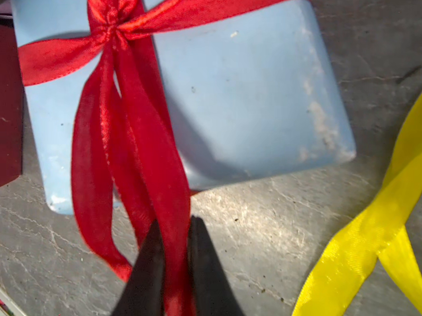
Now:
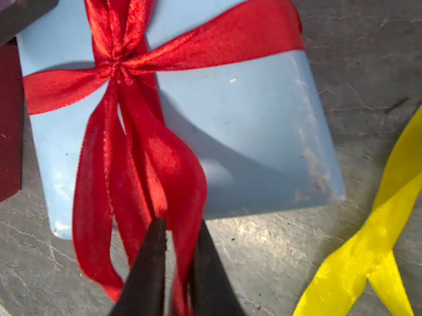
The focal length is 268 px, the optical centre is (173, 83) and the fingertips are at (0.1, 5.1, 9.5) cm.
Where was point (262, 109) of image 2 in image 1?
[265, 63]
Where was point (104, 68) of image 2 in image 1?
[99, 34]
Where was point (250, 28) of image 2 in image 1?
out of view
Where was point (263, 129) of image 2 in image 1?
[267, 85]
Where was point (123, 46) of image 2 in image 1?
[119, 10]
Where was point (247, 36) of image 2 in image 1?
out of view
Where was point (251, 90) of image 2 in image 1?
[253, 44]
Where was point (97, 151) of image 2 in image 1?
[93, 122]
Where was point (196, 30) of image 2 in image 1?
out of view
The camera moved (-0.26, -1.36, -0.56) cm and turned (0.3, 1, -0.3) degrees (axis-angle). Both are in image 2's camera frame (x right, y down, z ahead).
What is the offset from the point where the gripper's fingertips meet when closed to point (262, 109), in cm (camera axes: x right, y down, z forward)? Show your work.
Match in image 1: (265, 63)
Lens distortion: small
With the camera's turn undone = (265, 63) rotated by (-0.3, -1, 0.3) degrees = (260, 65)
Disparity in y = 65 - 109 = -44 px
Pixels from centre = 65 - 83 = -18 px
Depth = (focal length * move down - pixels from centre * move ahead) / disparity = (268 * (-1.36) - (-18) * (-0.56)) / (-44) = (-364.48 - 10.08) / (-44) = -374.56 / (-44) = 8.5 cm
Right of the camera = (x - centre x) * depth / focal length = (262 - 173) * 8.5 / 268 = 2.8 cm
Down from the camera = (y - centre y) * depth / focal length = (109 - 83) * 8.5 / 268 = 0.8 cm
From the fingertips = (right, down, depth) - fingertips = (2.8, 0.8, 8.5) - (0.1, 5.1, 9.5) = (2.7, -4.3, -1.0) cm
Would closing now pinch that exact spot? no
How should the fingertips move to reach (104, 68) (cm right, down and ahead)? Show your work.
Match in image 1: (99, 34)
Lens distortion: small
With the camera's turn undone = (99, 34) rotated by (-0.3, -1, 0.3) degrees = (94, 35)
Disparity in y = 35 - 68 = -33 px
Pixels from centre = 35 - 83 = -48 px
Depth = (focal length * move down - pixels from centre * move ahead) / disparity = (268 * (-1.36) - (-48) * (-0.56)) / (-33) = (-364.48 - 26.88) / (-33) = -391.36 / (-33) = 11.9 cm
Right of the camera = (x - centre x) * depth / focal length = (104 - 173) * 11.9 / 268 = -3.1 cm
Down from the camera = (y - centre y) * depth / focal length = (68 - 83) * 11.9 / 268 = -0.7 cm
From the fingertips = (right, down, depth) - fingertips = (-3.1, -0.7, 11.9) - (0.1, 5.1, 9.5) = (-3.2, -5.8, 2.4) cm
Would closing now pinch that exact spot? no
